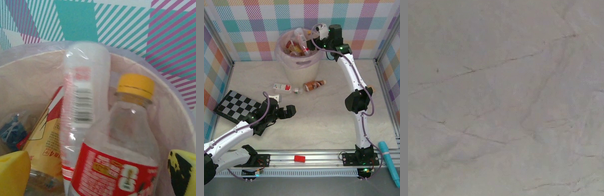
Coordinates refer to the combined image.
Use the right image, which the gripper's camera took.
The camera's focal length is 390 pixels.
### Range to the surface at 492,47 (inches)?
10.3 in

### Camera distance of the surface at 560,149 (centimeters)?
27.8 cm

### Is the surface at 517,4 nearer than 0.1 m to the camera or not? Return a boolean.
false

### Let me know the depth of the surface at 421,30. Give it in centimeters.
23.7 cm

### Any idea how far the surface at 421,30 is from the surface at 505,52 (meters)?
0.060 m

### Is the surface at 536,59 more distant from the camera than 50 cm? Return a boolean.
false

